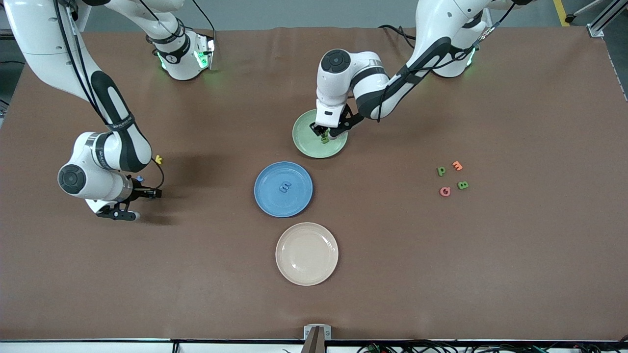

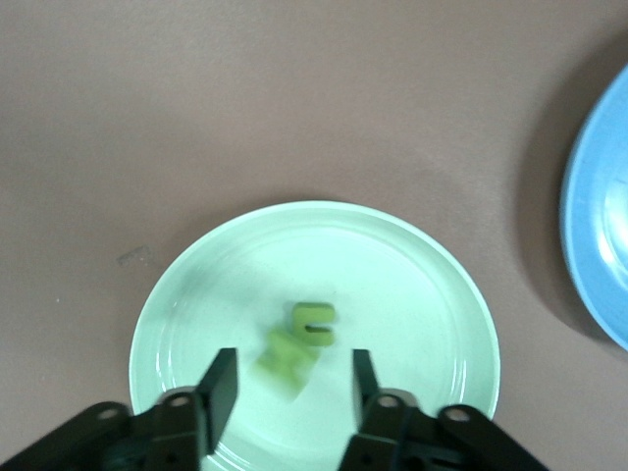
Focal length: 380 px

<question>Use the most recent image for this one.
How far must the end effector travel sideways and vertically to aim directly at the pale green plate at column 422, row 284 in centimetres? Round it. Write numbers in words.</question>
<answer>right seven centimetres, up three centimetres</answer>
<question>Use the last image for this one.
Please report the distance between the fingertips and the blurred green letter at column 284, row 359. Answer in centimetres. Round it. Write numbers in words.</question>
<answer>five centimetres</answer>
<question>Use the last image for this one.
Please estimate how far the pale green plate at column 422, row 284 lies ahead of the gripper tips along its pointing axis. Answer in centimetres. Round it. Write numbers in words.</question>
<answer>four centimetres</answer>
